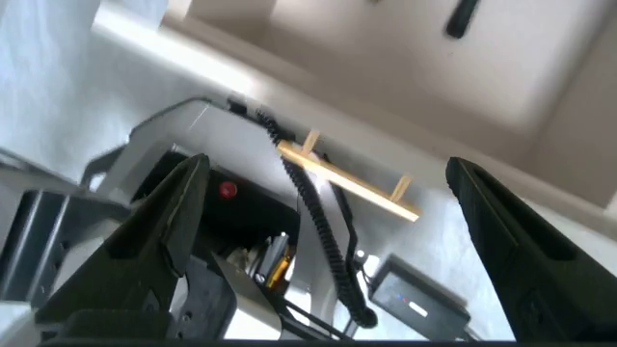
> How far away does the surface at <325, 233> sit from the point where this was shot (cm)?
49.7
> For this image, determine the depth of the surface at <435, 311>. Report lengths in cm.
69.8
> Which has more distance from the camera: the surface at <226, 134> or the surface at <247, 27>?
surface at <226, 134>
> Looking at this photo, what's the depth of the surface at <508, 120> (cm)?
34.2
> Please compare the surface at <316, 306> and the surface at <90, 38> and say which is nearer to the camera.
surface at <316, 306>
> If you measured straight from the surface at <316, 306> to the surface at <247, 27> with a ruler, what would you get (cm)?
42.7
